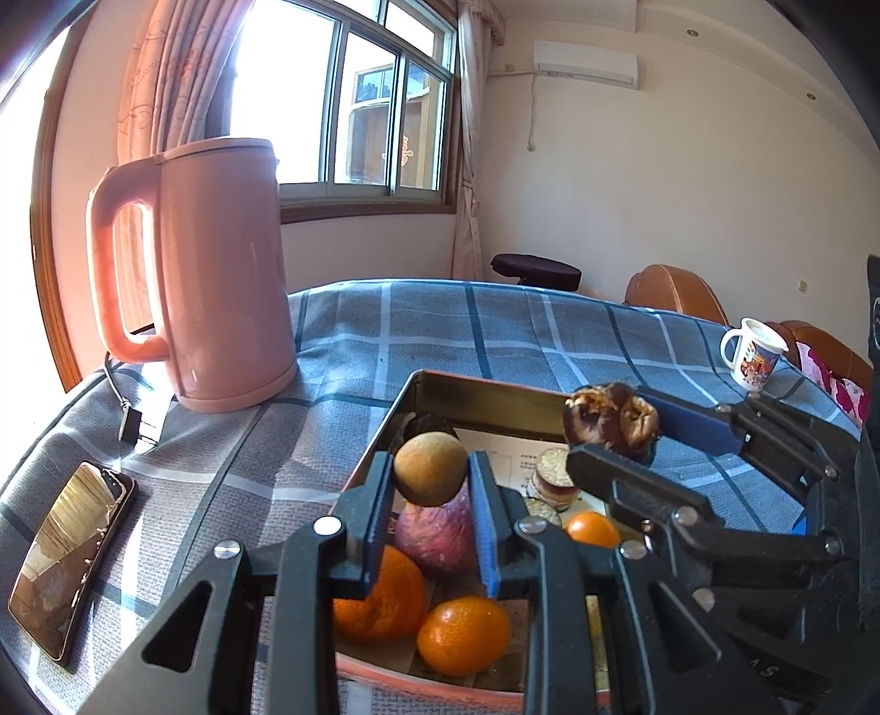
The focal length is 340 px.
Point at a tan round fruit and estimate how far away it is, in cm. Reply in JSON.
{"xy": [429, 462], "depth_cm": 10.8}
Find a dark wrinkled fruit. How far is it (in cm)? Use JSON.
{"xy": [609, 416], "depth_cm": 10.8}
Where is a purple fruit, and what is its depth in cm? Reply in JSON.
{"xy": [435, 537], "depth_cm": 12.9}
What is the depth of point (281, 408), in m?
0.265
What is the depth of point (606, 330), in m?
0.412
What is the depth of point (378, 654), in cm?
10.9
